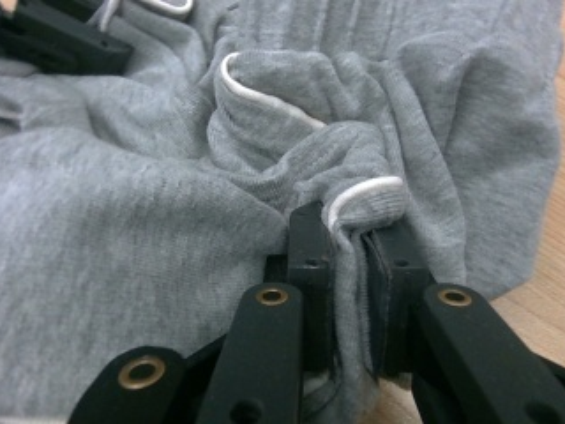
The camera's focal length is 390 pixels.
Where along the depth axis is pixel (25,219), counting from the camera? Measure in inches.
Answer:
~3.5 in.
Looking at this photo, what's the depth of pixel (406,78)? Measure in inches.
Answer:
~4.7 in.
Pixel (502,214) is how far from the camera? Measure in inches.
Answer:
~3.8 in.
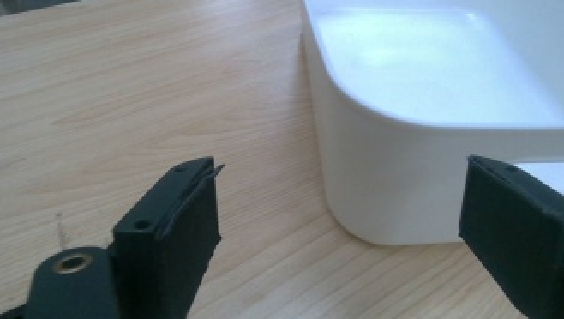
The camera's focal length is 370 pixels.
Where along the depth axis is pixel (184,300), counting from the camera? Measure in inches.
Answer:
~3.1 in.
Looking at this photo, what's the depth of pixel (91,54)? Measure in inches.
Answer:
~12.5 in.
Pixel (71,234) is how far from the camera? Measure in inches.
Answer:
~8.0 in.
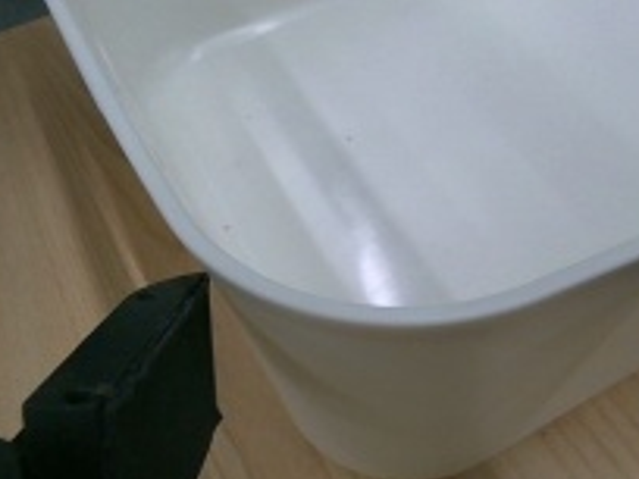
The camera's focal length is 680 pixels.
Where along the depth axis is pixel (230,164), counting from the camera? Measure in inches.
Answer:
~8.8 in.
Looking at this photo, what's the depth of pixel (133,474)? Measure in inches.
Answer:
~2.8 in.
Pixel (361,198) is how far from the camera? Measure in inches.
Answer:
~8.2 in.
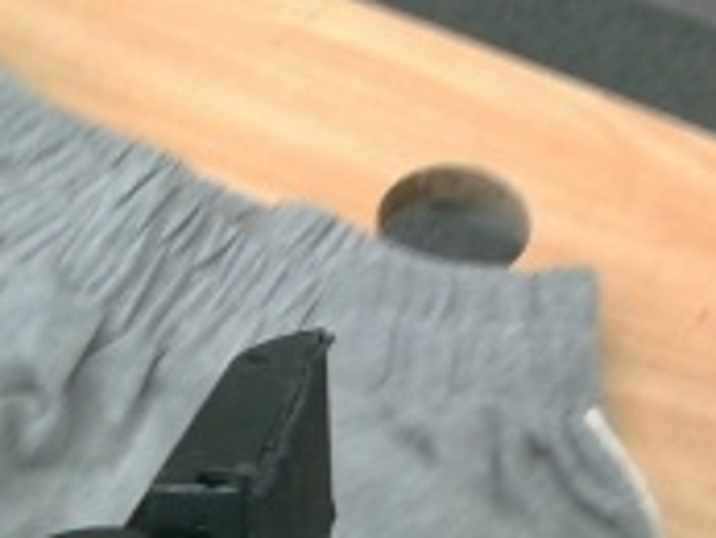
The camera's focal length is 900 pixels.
Where along the depth axis is pixel (188,64), counting from the camera? Measure in inches.
Answer:
~13.5 in.
Looking at this photo, what's the depth of pixel (647,2)? Measure in inches.
Answer:
~53.4 in.
Pixel (97,101) is how far from the camera? Measure in inches.
Answer:
~13.0 in.
